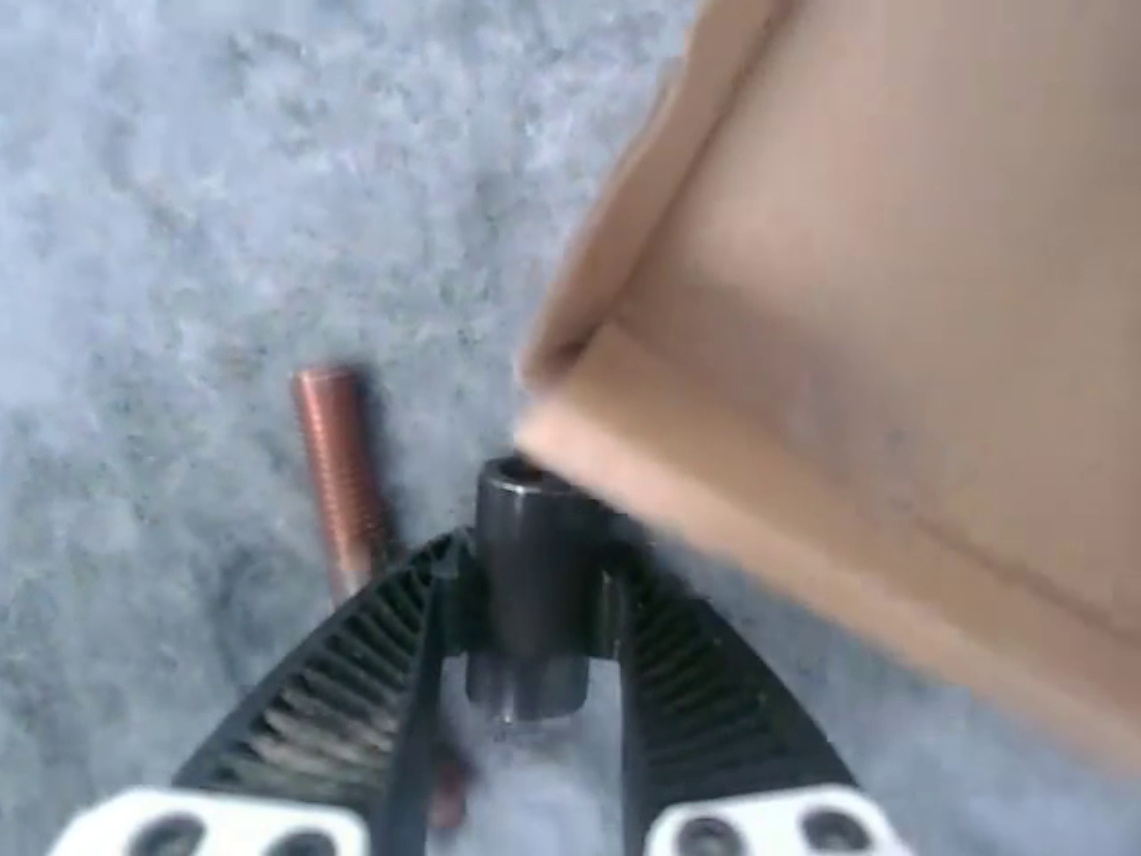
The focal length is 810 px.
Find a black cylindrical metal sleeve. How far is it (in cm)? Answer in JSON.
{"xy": [532, 598], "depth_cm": 11.3}
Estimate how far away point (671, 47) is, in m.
0.114
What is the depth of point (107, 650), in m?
0.152
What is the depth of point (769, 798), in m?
0.079
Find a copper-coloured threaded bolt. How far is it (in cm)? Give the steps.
Pixel: (341, 471)
Edges: (315, 487), (380, 474)
Apparent size = √((380 − 315)² + (487 − 474)²) = 66 px
Real size ≈ 1.1 cm
Distance = focal length × real size ÷ apparent size = 810 × 1.1 ÷ 66 = 13.5 cm
